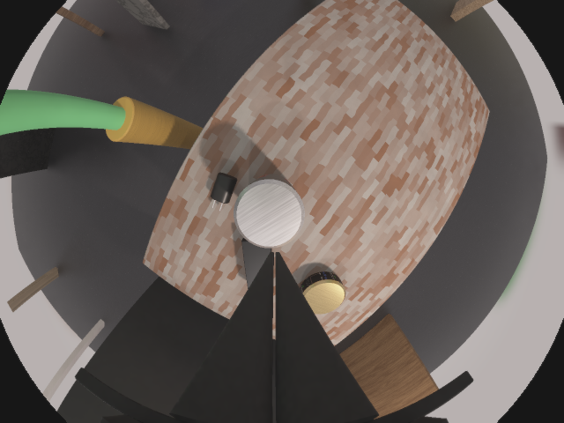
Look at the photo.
Measured from the fingertips in the gripper frame, the can at column 269, row 211 lies 0.6 cm left, 1.4 cm up and 6.7 cm forward.
The gripper's remaining advance to be level with the can at column 323, row 292 is 14.2 cm.
The along-axis distance from the fingertips to the plug works out to 15.1 cm.
Only counting the approach direction, point column 307, row 260 is forward of the fingertip plane by 17.7 cm.
The gap between the jaw tips and point column 165, row 120 is about 41.5 cm.
In this image, the can at column 323, row 292 sits on the gripper's right.
